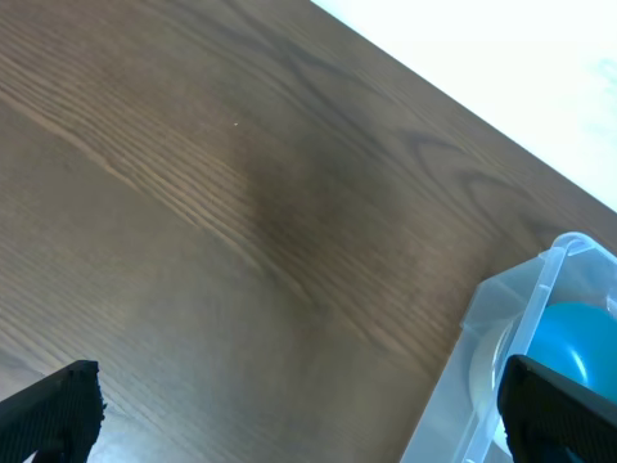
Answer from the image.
**In gripper-forward terms, how far away is the container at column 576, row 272 from the tips? A rough figure will do. Don't use digits.**
Eleven inches

**How far should the hand move laterally to line up with the container? A rough figure will do. Don't use digits.**
Eleven inches to the right

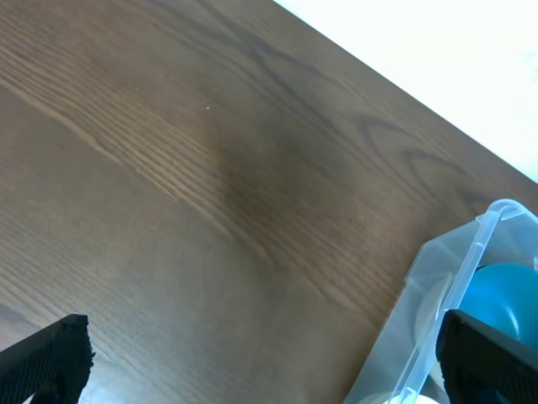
**In gripper-forward terms, how far away is the container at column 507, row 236 from the tips? A rough figure will do. Don't use digits.**
Eleven inches

**How far should the hand move laterally to line up with the container? A rough figure will do. Don't use digits.**
Eleven inches to the right

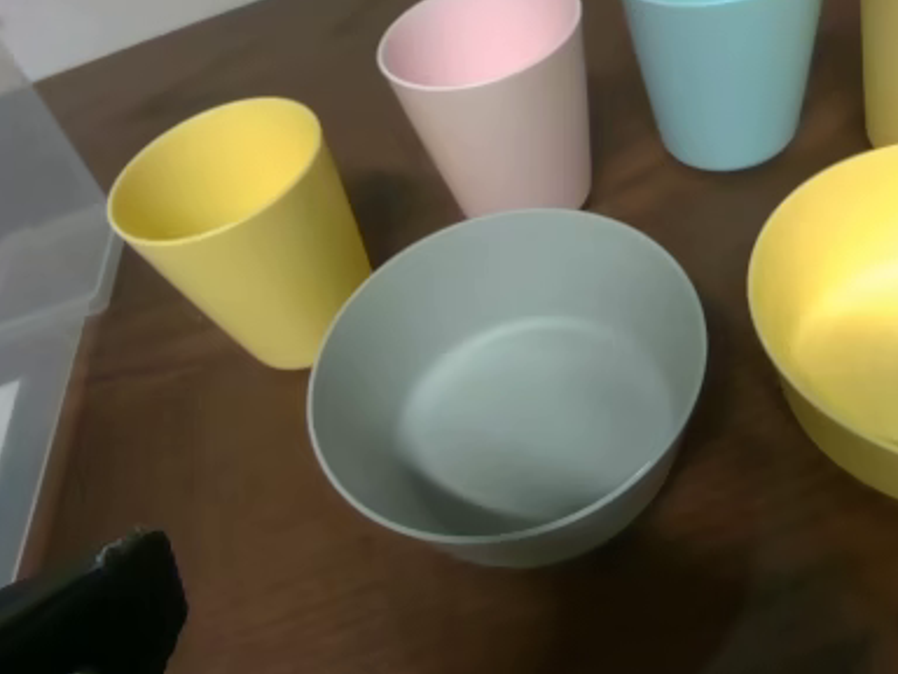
**In gripper-forward terms, how far away is the grey bowl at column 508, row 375 from the tips? A rough figure will do. Don't use digits.**
Seven inches

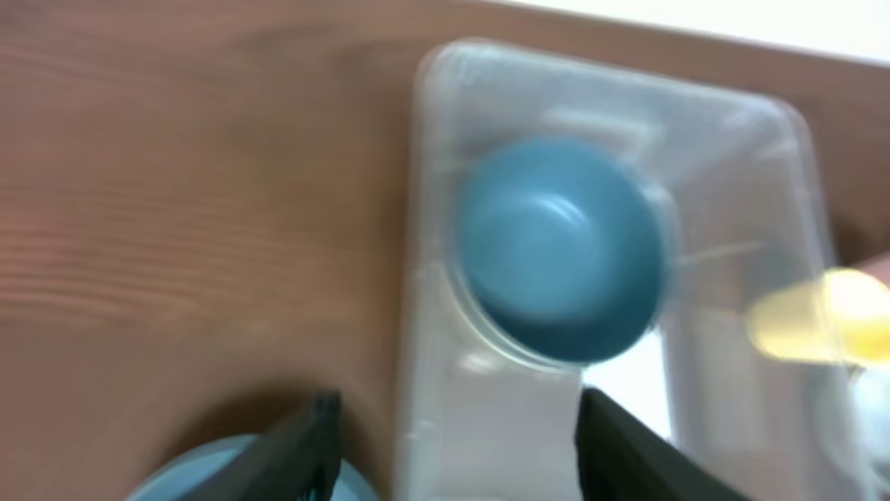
**In gripper-forward terms, how far away is the container at column 709, row 145 from the tips? A rough figure will do. Don't use digits.**
Twelve inches

